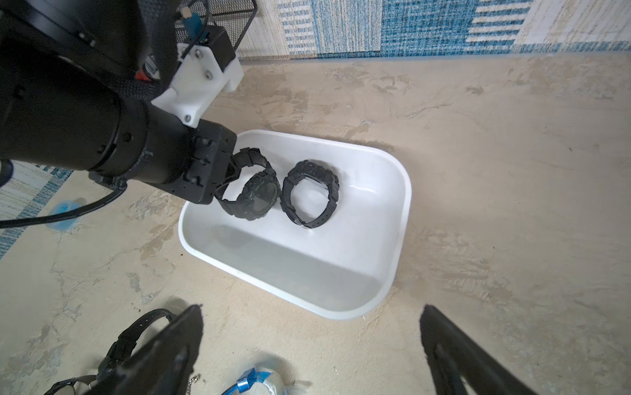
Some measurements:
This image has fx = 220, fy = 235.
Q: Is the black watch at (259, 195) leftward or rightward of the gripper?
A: I'd say left.
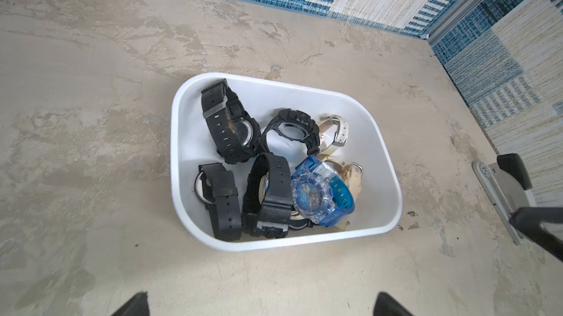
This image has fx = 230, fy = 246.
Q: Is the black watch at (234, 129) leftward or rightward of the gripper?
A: I'd say left.
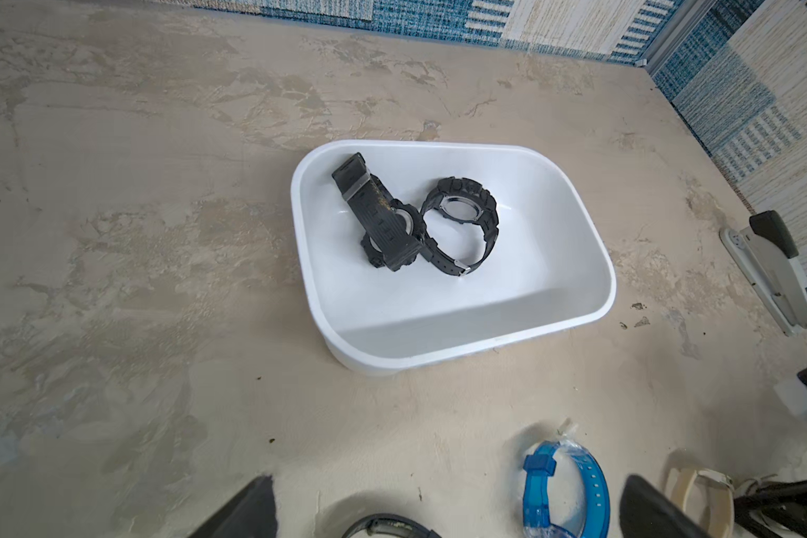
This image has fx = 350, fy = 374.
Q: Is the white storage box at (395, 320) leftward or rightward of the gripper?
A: I'd say left.
